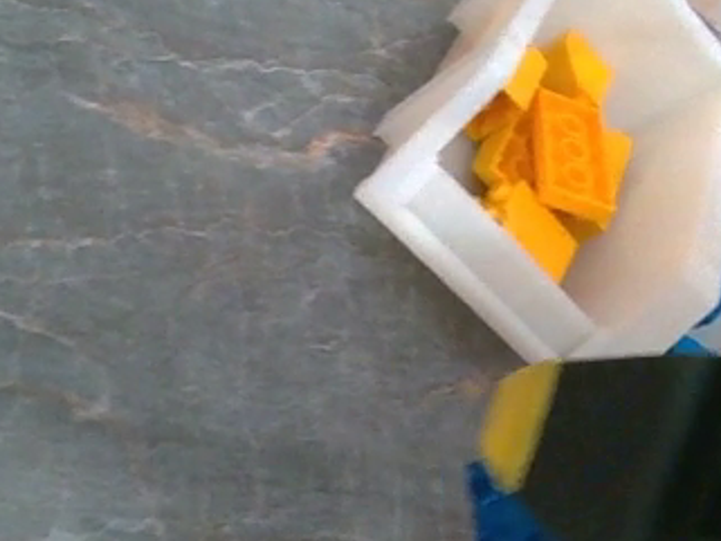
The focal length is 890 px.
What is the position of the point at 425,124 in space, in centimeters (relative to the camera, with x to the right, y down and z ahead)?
(2.3, -5.0, 30.9)

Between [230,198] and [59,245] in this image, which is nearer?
[59,245]

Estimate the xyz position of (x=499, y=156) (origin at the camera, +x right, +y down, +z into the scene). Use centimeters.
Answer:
(5.9, -4.8, 37.9)

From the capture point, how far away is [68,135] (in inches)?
11.21

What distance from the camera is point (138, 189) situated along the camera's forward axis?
29.3 centimetres

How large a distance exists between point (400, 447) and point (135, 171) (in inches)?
5.36

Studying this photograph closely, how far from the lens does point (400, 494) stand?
317 mm

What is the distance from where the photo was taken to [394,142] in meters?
0.356

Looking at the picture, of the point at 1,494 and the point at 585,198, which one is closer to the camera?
the point at 1,494

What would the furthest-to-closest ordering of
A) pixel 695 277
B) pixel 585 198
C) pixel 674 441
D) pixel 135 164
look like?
1. pixel 585 198
2. pixel 695 277
3. pixel 135 164
4. pixel 674 441

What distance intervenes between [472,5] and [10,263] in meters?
0.246

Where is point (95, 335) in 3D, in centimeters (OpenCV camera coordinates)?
(-8.0, 2.0, 26.8)

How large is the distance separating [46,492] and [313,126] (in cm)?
17.4

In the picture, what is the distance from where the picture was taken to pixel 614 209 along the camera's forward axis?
40.8 centimetres

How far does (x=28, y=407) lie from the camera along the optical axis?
0.248 meters

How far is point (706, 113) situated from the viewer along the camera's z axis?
0.409m

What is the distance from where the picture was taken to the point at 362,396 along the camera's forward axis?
0.322 meters

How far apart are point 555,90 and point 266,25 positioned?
151mm

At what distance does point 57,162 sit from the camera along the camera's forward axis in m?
0.279

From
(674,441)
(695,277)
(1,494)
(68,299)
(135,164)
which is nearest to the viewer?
(674,441)

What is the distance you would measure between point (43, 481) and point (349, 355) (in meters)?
0.120

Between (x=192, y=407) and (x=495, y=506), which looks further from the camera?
(x=495, y=506)

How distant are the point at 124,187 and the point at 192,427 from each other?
0.081m
